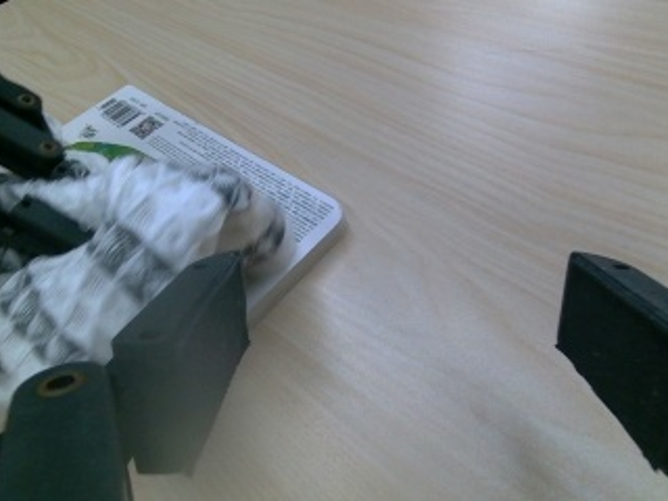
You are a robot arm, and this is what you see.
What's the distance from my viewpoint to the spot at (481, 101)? 22.6 centimeters
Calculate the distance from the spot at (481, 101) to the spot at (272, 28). 17.0 centimeters
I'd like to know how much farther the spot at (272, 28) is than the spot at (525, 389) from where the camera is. 18.1 centimeters
